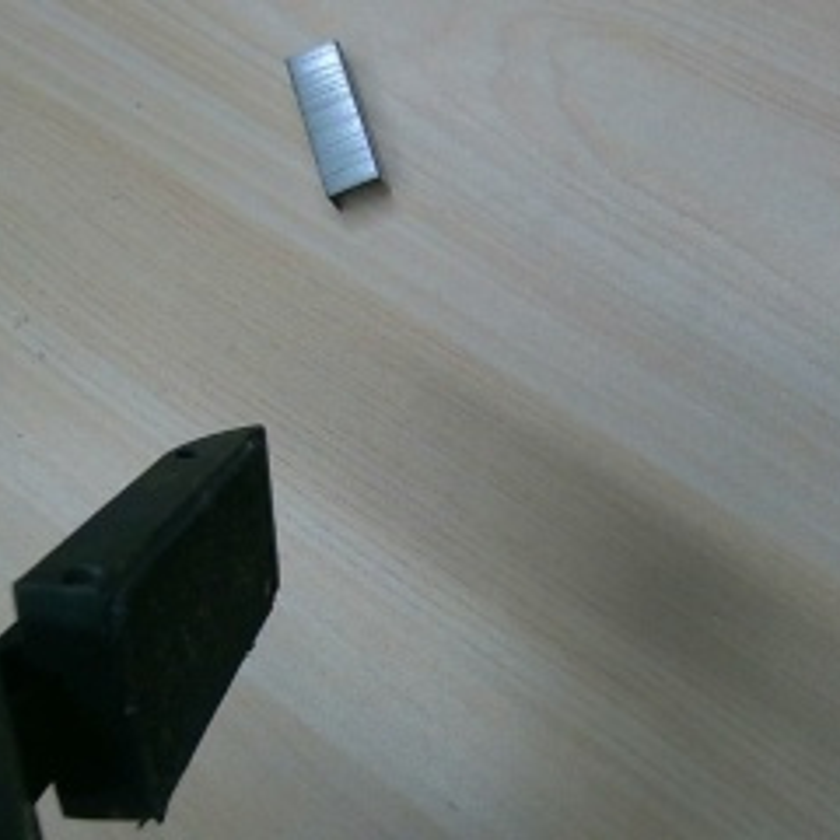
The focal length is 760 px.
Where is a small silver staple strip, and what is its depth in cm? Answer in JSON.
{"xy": [337, 117], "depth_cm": 16.4}
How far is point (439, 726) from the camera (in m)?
0.148
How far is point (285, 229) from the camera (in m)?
0.170
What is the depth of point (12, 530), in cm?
16.8
